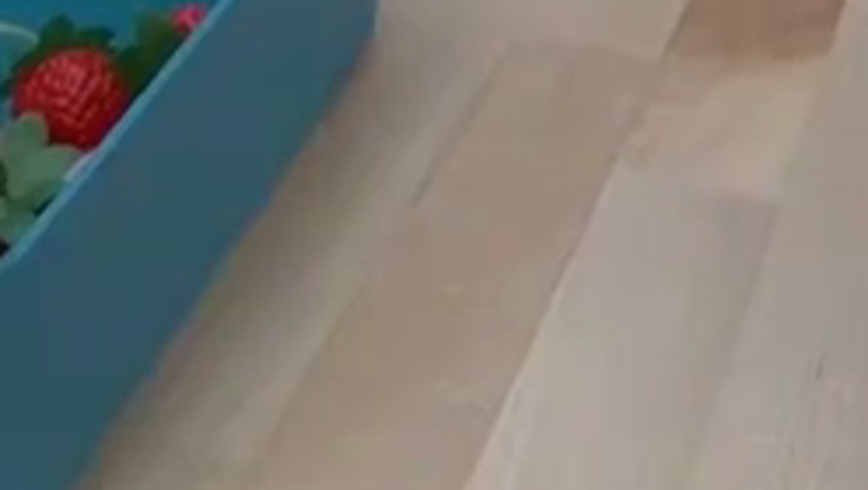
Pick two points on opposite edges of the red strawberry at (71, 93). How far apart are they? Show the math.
Real span ≈ 2.5 cm
Edges: (47, 127), (102, 51)
Apparent span = √((102 - 47)² + (127 - 51)²) = 94 px
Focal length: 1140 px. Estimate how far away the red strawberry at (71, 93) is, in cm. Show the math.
Distance = focal length · real span / apparent span = 1140 · 2.5 / 94 = 30.3 cm
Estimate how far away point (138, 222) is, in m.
0.23
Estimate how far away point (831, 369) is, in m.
0.28
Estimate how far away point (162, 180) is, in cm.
23.7
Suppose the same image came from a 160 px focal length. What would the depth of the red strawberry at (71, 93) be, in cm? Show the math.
Distance = focal length · real span / apparent span = 160 · 2.5 / 94 = 4.3 cm
